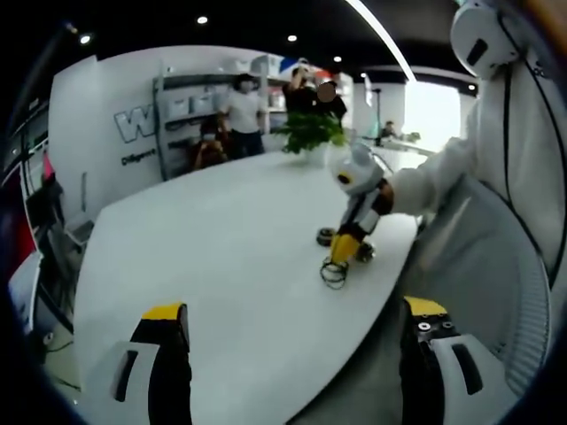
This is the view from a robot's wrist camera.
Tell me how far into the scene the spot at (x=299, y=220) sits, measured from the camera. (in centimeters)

46.3 centimeters

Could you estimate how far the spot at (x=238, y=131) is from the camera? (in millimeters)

1934 millimeters

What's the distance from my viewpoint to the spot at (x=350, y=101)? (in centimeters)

402.6 centimeters

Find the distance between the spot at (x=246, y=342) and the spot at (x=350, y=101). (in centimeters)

522.6 centimeters

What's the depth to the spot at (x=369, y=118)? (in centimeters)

423.7 centimeters

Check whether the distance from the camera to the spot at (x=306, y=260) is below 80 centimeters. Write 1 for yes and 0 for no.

1

